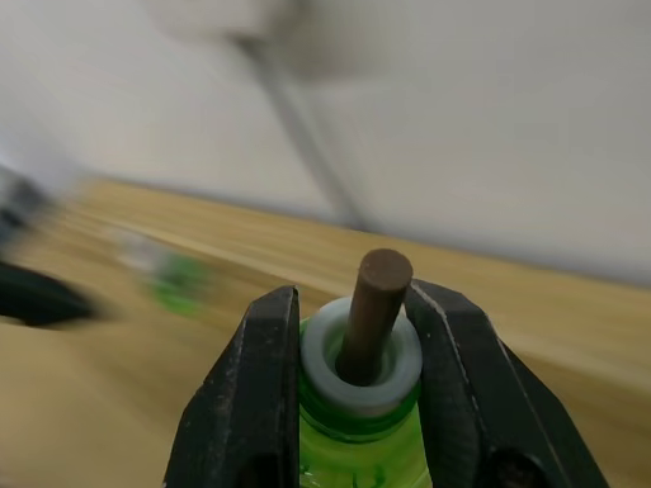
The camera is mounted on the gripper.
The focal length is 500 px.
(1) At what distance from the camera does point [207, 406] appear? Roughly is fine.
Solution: Point [207, 406] sits about 7 centimetres away.
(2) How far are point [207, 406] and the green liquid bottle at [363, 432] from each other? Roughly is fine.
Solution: Somewhere around 3 centimetres.
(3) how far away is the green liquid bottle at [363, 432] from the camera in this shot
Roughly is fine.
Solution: 8 centimetres from the camera.
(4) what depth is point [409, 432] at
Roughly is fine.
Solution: Around 9 centimetres.
